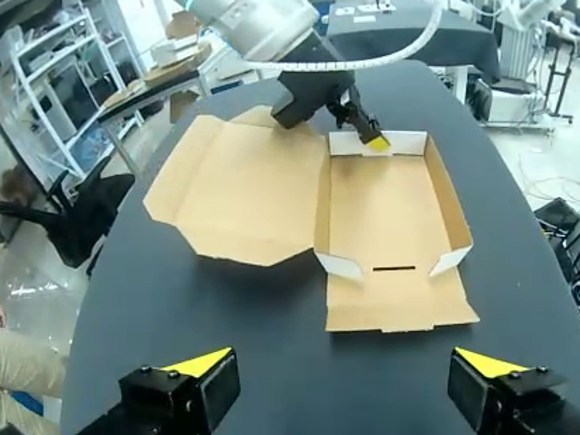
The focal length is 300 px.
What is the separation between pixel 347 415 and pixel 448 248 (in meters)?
0.207

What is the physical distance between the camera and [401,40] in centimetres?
101.4

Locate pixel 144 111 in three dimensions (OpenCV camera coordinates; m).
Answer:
(-1.844, -1.332, 3.212)

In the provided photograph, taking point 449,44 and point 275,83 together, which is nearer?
point 275,83

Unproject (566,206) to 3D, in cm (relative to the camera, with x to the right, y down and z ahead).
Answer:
(126.0, -10.2, 93.0)

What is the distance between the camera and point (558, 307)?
20.4 centimetres

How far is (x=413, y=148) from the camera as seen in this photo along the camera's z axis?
15.65 inches

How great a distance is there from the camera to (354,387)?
230 mm

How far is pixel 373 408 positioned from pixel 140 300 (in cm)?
33.7

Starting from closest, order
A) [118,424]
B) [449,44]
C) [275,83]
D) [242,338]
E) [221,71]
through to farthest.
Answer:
1. [118,424]
2. [242,338]
3. [275,83]
4. [449,44]
5. [221,71]

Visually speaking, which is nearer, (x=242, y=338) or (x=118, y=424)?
(x=118, y=424)

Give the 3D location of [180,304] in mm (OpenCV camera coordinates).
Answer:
(-143, 106, 350)

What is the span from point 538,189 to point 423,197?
4.526ft

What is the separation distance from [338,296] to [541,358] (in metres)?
0.220

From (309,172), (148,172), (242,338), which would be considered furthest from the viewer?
(148,172)

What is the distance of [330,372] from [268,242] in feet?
0.447

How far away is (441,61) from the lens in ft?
3.420

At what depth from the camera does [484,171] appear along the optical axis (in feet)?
1.169

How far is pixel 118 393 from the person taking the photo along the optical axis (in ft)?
0.948

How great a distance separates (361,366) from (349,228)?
159mm

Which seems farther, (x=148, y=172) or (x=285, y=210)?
(x=148, y=172)

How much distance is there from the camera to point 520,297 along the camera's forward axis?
0.229 meters

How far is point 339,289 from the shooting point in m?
0.290
